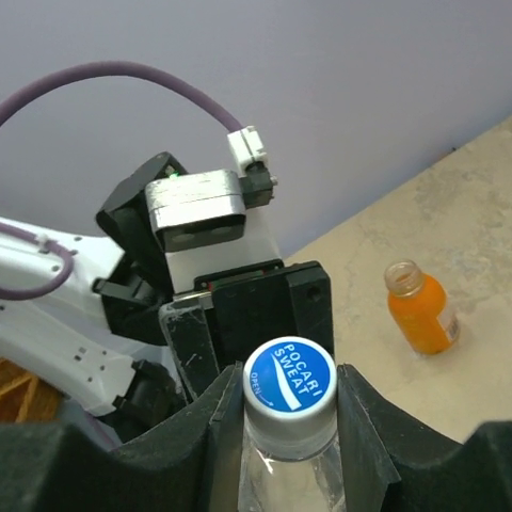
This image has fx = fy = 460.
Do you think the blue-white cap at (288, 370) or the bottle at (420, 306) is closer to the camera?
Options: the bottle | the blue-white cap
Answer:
the blue-white cap
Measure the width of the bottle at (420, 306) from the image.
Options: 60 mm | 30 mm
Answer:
60 mm
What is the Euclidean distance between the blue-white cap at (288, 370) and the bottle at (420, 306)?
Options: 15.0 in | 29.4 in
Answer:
15.0 in
